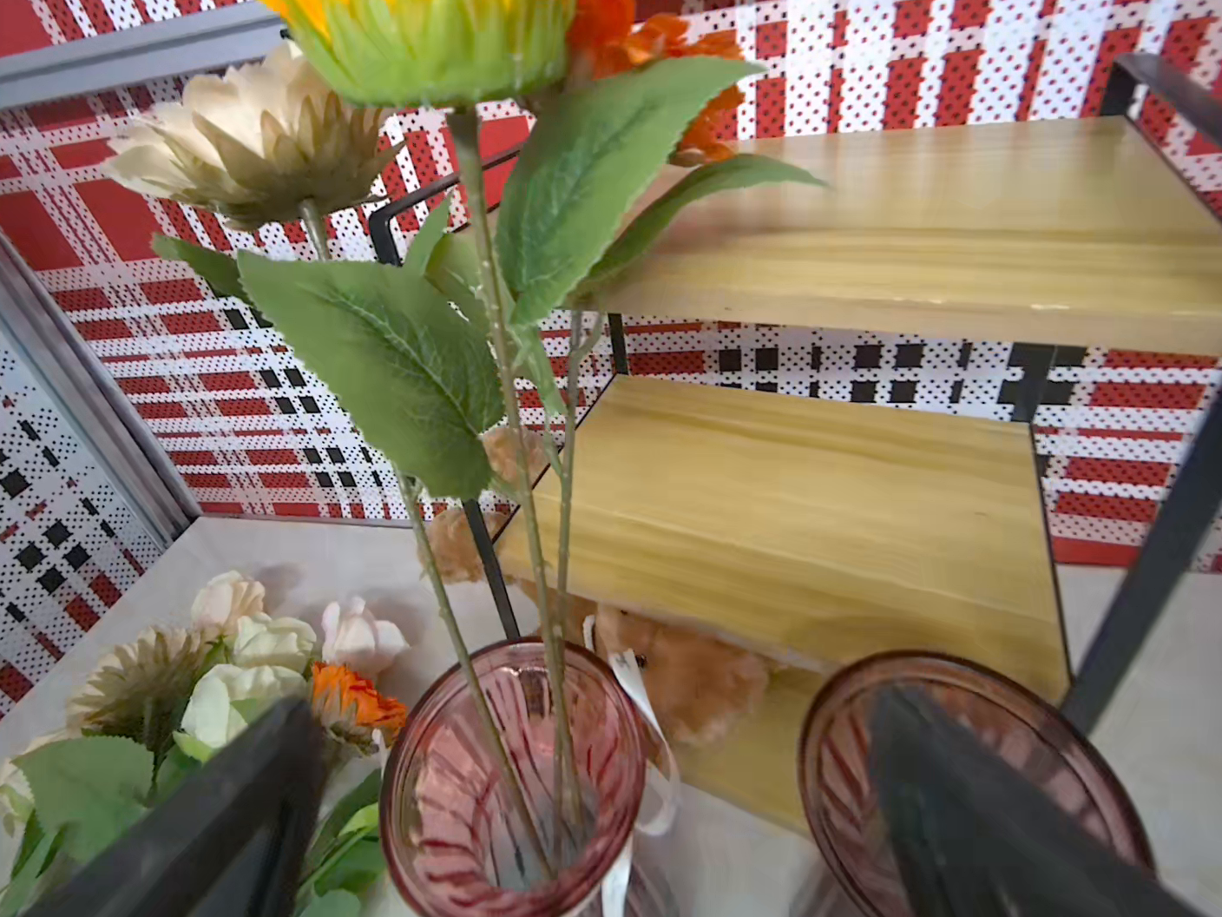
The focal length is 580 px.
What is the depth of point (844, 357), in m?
0.48
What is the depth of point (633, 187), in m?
0.14
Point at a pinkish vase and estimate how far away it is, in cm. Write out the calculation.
Pixel: (461, 854)
Edge pixels: (383, 787), (643, 787)
Apparent span = 643 − 383 = 260 px
True span ≈ 9.6 cm
Depth = focal length × true span ÷ apparent span = 580 × 9.6 ÷ 260 = 21.4 cm
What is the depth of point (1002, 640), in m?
0.26
